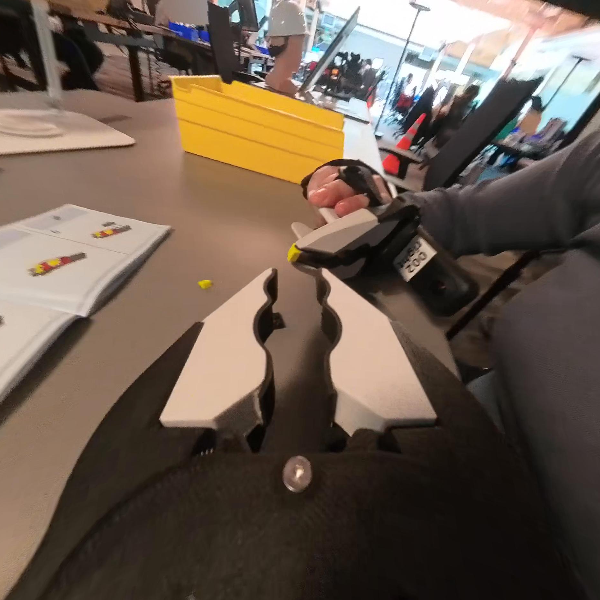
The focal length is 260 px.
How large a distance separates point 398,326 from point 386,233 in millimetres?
137

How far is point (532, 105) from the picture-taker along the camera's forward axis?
135.28 inches

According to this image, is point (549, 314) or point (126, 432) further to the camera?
point (549, 314)

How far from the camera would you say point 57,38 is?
1974 millimetres

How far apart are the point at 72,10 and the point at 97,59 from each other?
1.098 metres

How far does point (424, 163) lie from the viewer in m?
4.351

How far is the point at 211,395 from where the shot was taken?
0.227 ft

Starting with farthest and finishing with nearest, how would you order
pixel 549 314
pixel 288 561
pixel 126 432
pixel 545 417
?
pixel 549 314 > pixel 545 417 > pixel 126 432 > pixel 288 561

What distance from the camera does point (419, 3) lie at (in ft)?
13.663

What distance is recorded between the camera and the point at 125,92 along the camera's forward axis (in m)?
3.194

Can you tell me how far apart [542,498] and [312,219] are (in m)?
0.361

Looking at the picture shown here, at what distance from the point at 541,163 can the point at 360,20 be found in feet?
20.869

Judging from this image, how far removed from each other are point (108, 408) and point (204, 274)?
0.132 meters

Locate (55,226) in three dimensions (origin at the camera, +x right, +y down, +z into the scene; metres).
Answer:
(-0.221, -0.067, 0.234)

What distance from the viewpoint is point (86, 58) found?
2256 mm

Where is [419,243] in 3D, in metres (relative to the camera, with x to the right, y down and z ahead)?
(0.119, -0.056, 0.256)

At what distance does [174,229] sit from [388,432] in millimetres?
297

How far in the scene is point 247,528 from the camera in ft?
0.143

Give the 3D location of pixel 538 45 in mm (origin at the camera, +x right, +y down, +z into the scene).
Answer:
(4163, -4447, 4446)

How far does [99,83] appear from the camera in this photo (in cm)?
318.2

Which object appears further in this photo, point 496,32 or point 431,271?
point 496,32

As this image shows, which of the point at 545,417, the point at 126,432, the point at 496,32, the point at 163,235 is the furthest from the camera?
the point at 496,32
